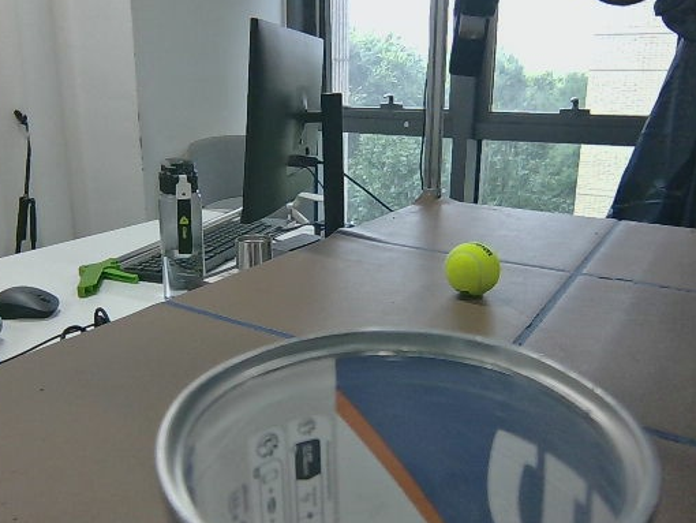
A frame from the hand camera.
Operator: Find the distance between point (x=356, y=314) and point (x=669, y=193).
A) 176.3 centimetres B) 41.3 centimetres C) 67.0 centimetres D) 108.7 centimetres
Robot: A)
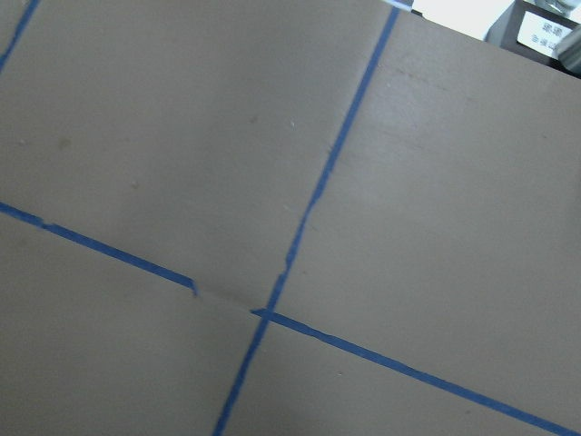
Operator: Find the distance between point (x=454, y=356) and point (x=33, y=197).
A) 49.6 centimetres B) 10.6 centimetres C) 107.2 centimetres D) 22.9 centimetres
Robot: A)
